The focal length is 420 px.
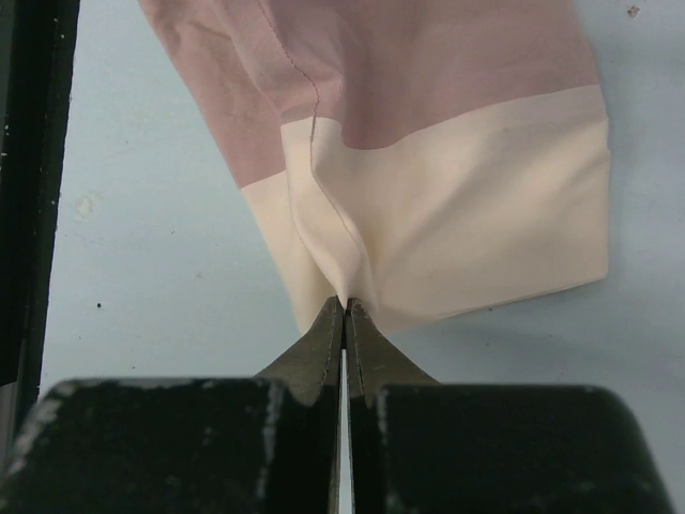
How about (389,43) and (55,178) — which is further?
(55,178)

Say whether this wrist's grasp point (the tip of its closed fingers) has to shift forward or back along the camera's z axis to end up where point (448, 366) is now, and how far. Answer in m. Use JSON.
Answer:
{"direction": "forward", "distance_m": 0.029}

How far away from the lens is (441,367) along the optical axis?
179mm

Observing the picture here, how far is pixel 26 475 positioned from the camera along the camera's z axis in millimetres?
30

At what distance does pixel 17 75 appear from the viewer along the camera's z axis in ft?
0.715

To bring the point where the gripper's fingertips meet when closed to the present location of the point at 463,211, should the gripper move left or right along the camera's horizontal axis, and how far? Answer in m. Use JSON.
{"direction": "right", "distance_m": 0.048}

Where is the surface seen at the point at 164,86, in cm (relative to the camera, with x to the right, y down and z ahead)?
(-8.8, -8.3, 19.9)

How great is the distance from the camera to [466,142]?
0.165 metres

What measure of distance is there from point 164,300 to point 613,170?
8.12 inches

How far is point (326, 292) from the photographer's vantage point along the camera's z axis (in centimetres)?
18.0

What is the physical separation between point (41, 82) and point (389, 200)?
0.673ft

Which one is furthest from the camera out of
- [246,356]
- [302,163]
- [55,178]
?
[55,178]

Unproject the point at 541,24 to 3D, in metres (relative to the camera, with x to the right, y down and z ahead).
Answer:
(0.075, -0.091, 0.160)

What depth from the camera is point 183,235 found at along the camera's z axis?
20.1cm

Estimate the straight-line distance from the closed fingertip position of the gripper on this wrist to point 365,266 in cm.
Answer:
1.7

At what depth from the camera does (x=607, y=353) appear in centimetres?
16.6

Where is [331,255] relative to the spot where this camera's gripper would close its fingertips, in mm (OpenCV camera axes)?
(-5, -18, 0)

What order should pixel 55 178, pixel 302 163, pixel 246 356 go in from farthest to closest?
pixel 55 178 > pixel 246 356 > pixel 302 163

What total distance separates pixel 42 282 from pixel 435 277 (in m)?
0.214

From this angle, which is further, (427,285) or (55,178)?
(55,178)

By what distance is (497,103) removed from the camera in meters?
0.163

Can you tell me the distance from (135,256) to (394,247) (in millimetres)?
129

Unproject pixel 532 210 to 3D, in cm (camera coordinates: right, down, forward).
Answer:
(7.2, -1.9, 16.3)

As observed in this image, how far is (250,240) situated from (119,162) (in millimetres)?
80

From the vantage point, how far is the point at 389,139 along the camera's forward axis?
0.577 ft

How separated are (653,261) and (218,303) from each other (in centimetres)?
18.5
